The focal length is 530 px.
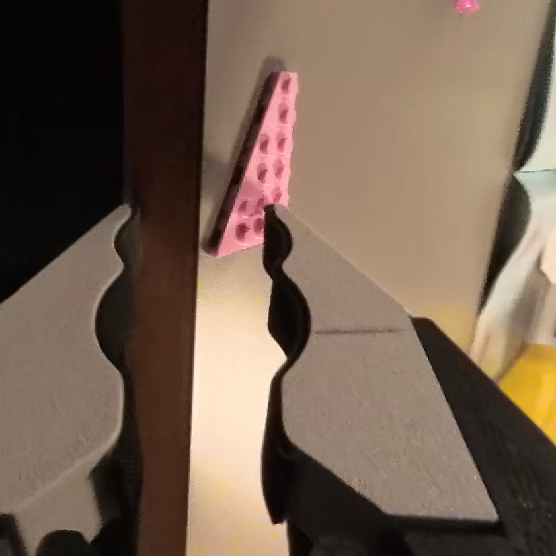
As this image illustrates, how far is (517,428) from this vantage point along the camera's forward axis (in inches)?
3.16

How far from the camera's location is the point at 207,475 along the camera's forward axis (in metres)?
0.17

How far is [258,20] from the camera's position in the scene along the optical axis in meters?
0.14

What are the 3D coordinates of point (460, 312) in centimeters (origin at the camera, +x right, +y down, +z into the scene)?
(11.8, 2.2, 37.7)

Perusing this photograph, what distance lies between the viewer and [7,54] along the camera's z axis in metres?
0.16

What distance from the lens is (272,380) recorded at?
7.55 inches

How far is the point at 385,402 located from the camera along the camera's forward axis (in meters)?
0.08

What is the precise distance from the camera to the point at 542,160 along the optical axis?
41.6 centimetres

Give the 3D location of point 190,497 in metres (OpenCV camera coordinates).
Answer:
(-0.029, 0.069, 0.168)

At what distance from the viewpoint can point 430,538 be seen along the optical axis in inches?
2.59

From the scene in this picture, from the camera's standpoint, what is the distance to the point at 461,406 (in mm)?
83

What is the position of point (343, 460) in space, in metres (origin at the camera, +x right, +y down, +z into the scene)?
(0.008, 0.024, 0.073)
